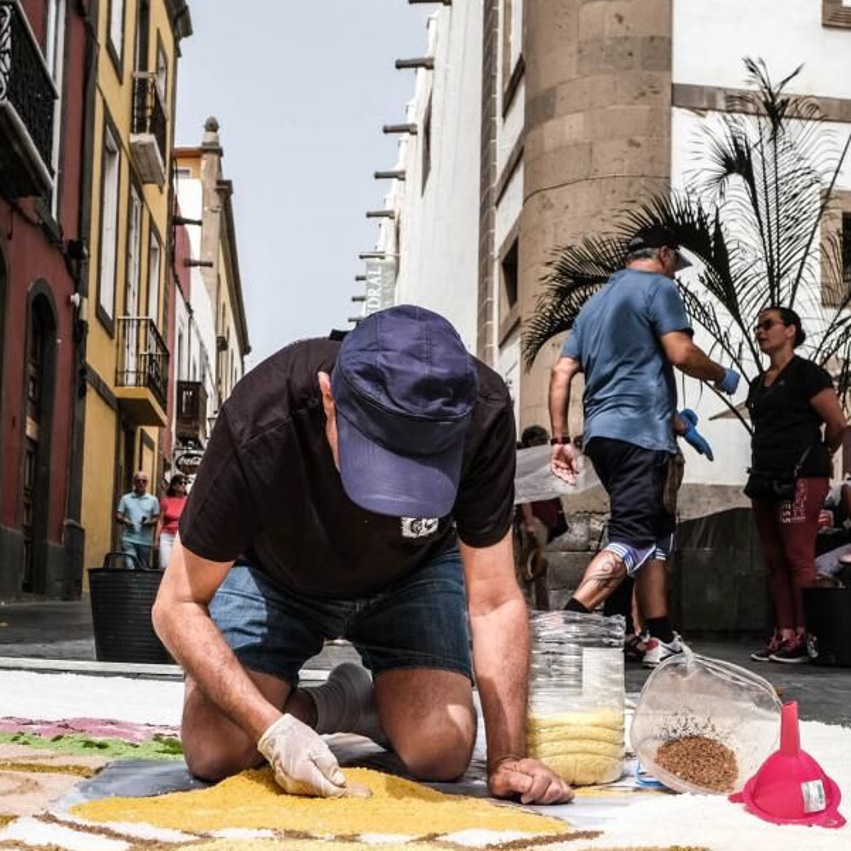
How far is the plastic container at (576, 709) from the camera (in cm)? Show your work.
Edge pixels: (577, 612), (576, 787)
Real size ≈ 34.3 cm
Size in the image = √((577 - 576)² + (787 - 612)²) = 175 px
Focal length ≈ 1470 px
Distance = focal length × real size / size in the image = 1470 × 34.3 / 175 = 288.1 cm
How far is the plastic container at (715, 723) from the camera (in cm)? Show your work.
Edge pixels: (631, 725), (780, 725)
Real size ≈ 29.2 cm
Size in the image = 780 - 631 = 149 px
Distance = focal length × real size / size in the image = 1470 × 29.2 / 149 = 288.1 cm
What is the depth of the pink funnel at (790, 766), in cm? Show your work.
Edge pixels: (788, 700), (788, 824)
Real size ≈ 20.4 cm
Size in the image = 824 - 700 = 124 px
Distance = focal length × real size / size in the image = 1470 × 20.4 / 124 = 241.8 cm
